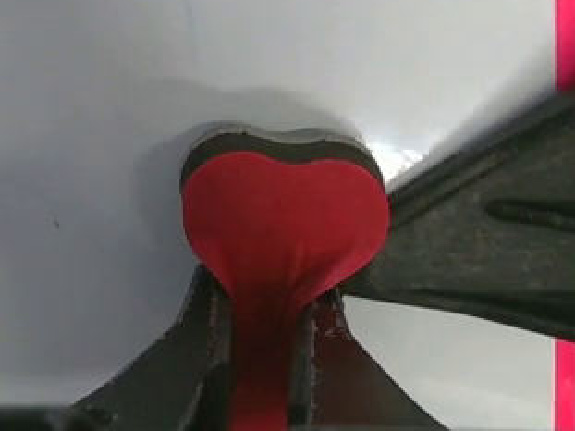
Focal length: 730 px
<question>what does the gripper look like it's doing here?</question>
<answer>it seems to be gripping or reaching for a red object with a rounded, two-lobed end over a pale surface.</answer>
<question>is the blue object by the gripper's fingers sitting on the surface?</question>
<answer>the object by the fingers is actually red, not blue.</answer>
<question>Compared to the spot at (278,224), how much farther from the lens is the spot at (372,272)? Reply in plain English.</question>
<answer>That's about 2.1 cm.</answer>
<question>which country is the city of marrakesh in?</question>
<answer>marrakesh is in morocco.</answer>
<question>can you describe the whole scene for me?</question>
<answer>a close-up view shows a red object with a rounded, two-lobed end and a dark edge, over a smooth whitish-grey surface. dark gripper parts come in from the right and the bottom. there are also bright pinkish-red strips along the right edge.</answer>
